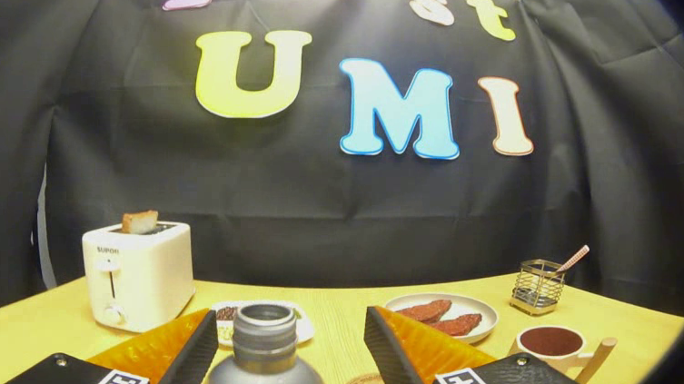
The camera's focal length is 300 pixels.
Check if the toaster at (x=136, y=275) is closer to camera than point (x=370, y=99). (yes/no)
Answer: Yes
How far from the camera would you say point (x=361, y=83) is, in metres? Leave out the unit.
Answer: 0.726
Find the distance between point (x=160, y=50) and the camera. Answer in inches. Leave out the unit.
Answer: 25.0
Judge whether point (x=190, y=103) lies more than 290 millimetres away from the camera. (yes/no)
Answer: Yes
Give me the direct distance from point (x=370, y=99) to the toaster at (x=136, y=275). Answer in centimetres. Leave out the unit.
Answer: 67.1
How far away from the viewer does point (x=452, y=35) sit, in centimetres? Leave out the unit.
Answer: 79.2
